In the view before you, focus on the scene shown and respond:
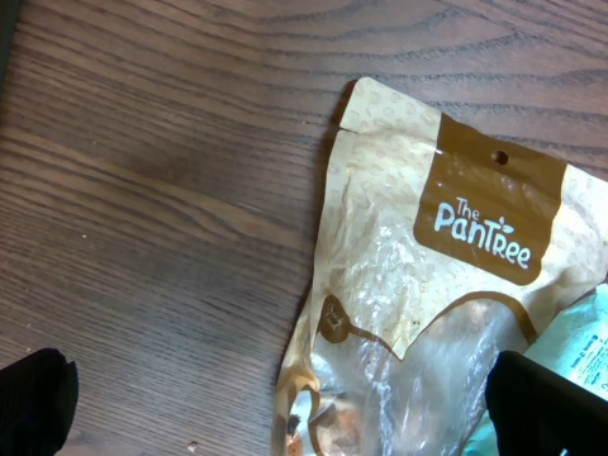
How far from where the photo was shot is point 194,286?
0.721 ft

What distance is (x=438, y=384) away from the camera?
19.7 centimetres

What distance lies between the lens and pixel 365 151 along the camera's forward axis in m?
0.183

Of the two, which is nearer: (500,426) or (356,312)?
(500,426)

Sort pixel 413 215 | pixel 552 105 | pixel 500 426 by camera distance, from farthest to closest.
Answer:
1. pixel 552 105
2. pixel 413 215
3. pixel 500 426

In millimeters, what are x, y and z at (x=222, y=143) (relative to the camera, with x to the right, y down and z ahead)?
(-41, -42, 204)

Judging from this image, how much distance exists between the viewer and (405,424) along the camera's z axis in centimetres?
19.7

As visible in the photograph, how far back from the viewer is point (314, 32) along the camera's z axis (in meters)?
0.195

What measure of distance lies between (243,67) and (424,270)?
127mm

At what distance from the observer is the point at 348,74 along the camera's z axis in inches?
7.87

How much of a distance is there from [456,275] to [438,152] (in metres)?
0.055

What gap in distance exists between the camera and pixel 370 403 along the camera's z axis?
197mm

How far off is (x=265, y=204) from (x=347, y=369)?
0.295 feet

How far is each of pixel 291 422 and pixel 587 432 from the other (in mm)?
161

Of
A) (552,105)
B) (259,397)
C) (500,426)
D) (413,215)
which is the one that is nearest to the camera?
(500,426)

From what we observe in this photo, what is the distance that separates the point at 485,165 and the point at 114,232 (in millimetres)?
187

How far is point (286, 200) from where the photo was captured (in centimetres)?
21.2

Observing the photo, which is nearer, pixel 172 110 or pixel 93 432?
pixel 172 110

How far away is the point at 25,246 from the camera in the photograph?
0.211 m

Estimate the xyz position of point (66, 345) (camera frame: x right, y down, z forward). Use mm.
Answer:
(-137, 68, 225)

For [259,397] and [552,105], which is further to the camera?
[259,397]

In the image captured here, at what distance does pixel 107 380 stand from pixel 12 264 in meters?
0.085

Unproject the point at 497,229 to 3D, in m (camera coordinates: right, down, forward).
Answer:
(0.087, 0.001, 0.194)
